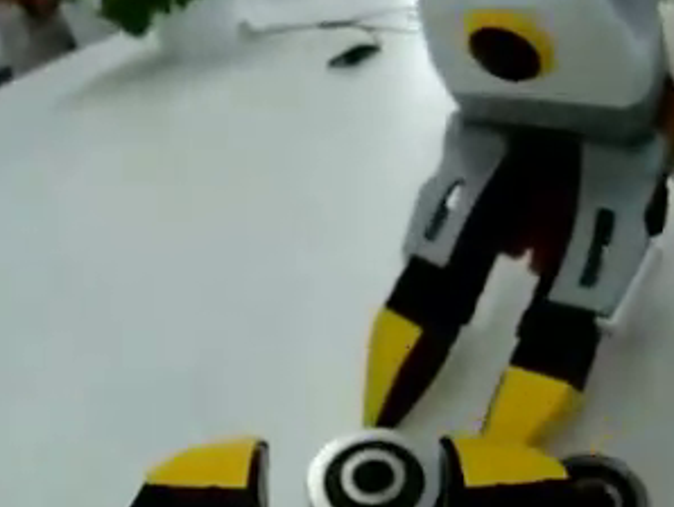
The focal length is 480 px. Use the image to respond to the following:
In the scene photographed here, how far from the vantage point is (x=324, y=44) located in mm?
715

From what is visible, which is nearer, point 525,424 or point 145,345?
point 525,424

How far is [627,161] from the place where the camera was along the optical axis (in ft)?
0.441

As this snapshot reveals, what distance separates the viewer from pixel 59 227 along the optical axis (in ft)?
1.022

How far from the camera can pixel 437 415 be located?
0.175 metres

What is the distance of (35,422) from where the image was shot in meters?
0.176

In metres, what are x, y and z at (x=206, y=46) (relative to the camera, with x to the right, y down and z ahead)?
(-0.212, -0.329, 0.703)

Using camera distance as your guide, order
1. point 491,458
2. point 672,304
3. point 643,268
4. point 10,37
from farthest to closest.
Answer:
point 10,37, point 672,304, point 643,268, point 491,458

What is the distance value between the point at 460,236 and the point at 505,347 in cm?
6.5

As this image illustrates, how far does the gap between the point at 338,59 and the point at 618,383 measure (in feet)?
1.749

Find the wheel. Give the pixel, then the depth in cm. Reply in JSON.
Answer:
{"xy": [372, 487], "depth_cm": 13.4}

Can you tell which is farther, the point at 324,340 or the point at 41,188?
the point at 41,188

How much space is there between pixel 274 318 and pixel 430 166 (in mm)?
176

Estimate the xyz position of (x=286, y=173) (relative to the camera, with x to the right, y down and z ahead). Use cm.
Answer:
(-3.8, -5.9, 35.0)

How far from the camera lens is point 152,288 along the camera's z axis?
0.250 m

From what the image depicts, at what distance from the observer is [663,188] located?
130mm

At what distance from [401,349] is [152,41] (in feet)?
3.374

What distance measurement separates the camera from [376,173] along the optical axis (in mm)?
339
